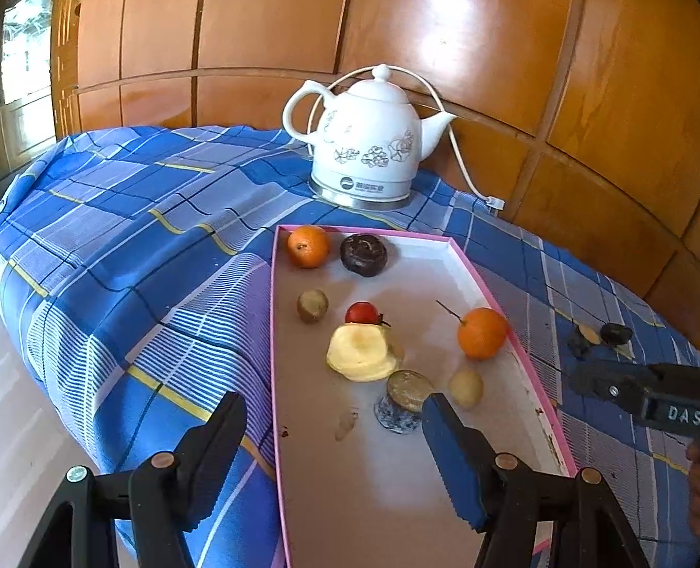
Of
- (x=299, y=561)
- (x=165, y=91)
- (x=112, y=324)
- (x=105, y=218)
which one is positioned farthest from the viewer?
(x=165, y=91)

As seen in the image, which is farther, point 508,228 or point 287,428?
point 508,228

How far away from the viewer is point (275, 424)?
147 millimetres

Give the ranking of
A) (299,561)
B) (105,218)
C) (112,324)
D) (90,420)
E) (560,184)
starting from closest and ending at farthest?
1. (299,561)
2. (90,420)
3. (112,324)
4. (105,218)
5. (560,184)

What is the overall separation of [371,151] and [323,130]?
0.249 ft

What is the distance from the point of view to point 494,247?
1.355ft

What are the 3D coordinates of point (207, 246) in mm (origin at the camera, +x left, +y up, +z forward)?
(138, 39, 287)

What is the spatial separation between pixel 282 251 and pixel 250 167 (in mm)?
223

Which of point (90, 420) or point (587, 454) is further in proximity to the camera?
point (587, 454)

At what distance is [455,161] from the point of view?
0.527 m

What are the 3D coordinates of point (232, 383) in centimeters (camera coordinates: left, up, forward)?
(6.9, -5.8, 17.0)

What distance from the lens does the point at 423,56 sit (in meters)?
0.435

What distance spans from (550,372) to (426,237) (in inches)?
7.50

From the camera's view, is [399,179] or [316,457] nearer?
[316,457]

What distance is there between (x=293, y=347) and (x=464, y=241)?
0.279m

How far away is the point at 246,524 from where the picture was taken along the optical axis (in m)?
0.114

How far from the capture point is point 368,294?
281 millimetres

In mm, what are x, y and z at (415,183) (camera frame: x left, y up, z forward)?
(-116, 179, 536)

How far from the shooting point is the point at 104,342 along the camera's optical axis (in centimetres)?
17.2

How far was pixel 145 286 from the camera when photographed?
0.714 feet

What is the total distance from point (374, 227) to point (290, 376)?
23.0 cm

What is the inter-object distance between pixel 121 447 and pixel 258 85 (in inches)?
27.18

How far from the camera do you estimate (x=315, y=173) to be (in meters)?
0.433
